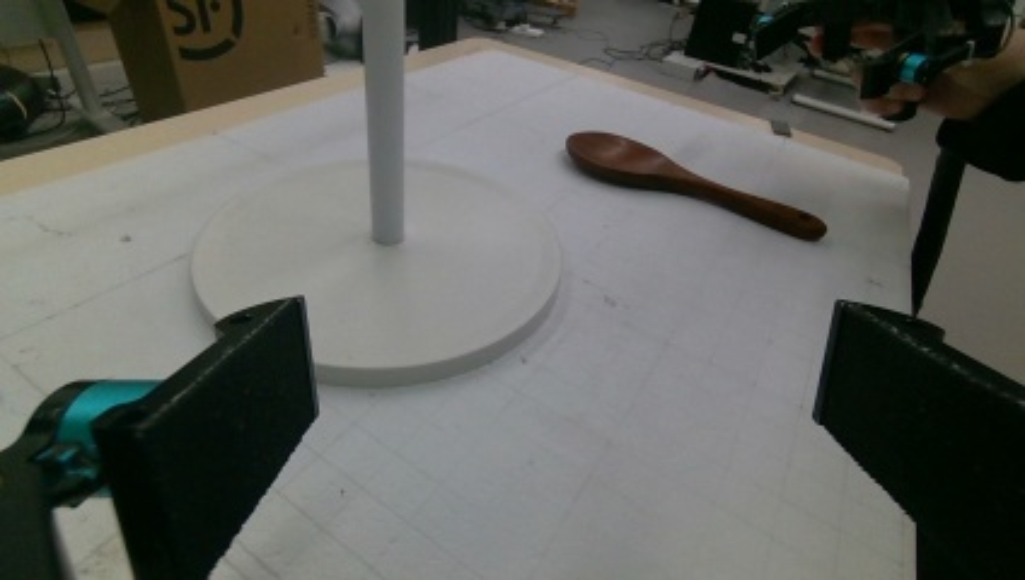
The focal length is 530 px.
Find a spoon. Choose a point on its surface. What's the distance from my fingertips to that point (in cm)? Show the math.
Where the fingertips would meet: at (560, 320), depth ≈ 11.2 cm
Spoon: at (687, 182), depth ≈ 42.4 cm
Ahead = object depth - fingertip depth = 42.4 - 11.2 = 31.2 cm
Right of the fingertips ≈ 13.3 cm
Down from the fingertips ≈ -9.3 cm
Distance = sqrt(ahead^2 + right^2 + down^2) = sqrt(31.2^2 + 13.3^2 + (-9.3)^2) = 35.2 cm
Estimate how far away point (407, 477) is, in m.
0.20
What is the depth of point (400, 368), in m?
0.23
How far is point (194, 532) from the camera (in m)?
0.06
